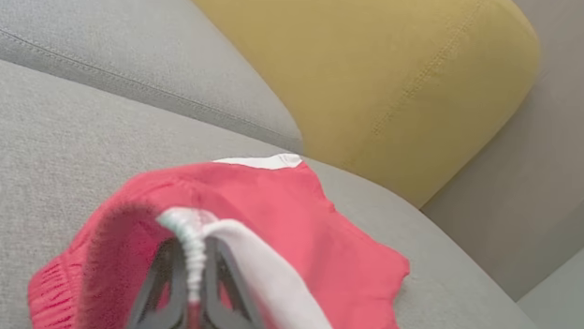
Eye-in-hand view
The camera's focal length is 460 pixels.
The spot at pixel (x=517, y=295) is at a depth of 1131 millimeters.
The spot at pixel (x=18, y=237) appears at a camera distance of 169 millimeters.
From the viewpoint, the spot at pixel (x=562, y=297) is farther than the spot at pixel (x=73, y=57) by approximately 626 millimeters.
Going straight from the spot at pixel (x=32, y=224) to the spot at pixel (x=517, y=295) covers 1167 millimeters.
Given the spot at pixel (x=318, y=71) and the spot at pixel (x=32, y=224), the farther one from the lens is the spot at pixel (x=318, y=71).
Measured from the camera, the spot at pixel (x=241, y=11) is 1103 millimeters away.
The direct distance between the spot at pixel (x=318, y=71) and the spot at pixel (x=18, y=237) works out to 772 millimeters.
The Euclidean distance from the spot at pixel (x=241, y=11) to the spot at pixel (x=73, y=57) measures 669 millimeters.
